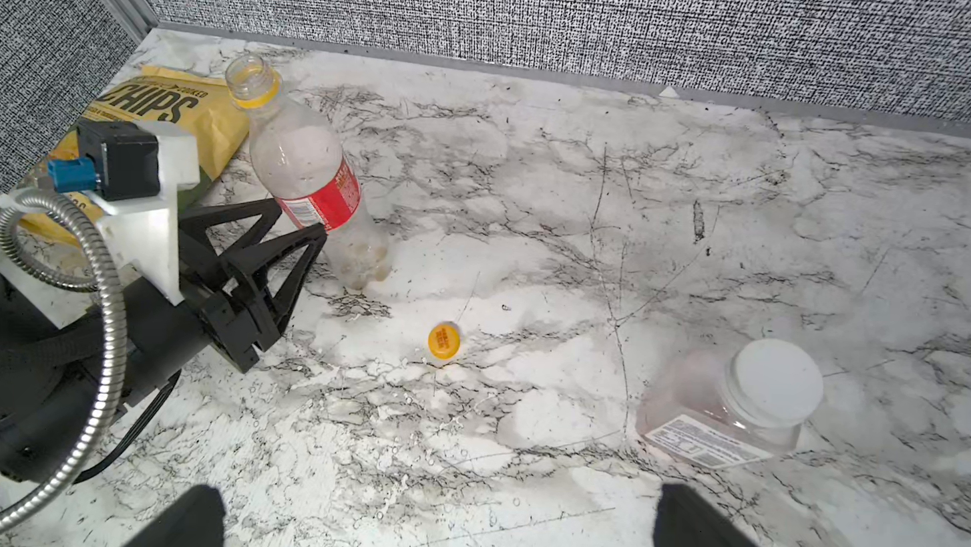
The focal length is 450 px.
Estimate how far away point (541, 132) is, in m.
0.514
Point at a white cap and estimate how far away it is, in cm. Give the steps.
Position in the image: (772, 391)
Endpoints: (749, 419), (798, 347)
Apparent span = √((798 - 749)² + (419 - 347)²) = 87 px
Physical span ≈ 4.2 cm
Distance = focal length × physical span / apparent span = 450 × 4.2 / 87 = 21.7 cm
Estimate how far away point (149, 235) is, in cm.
24.1
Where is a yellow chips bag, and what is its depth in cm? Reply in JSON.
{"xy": [171, 95], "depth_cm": 53.7}
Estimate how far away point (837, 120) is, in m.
0.483
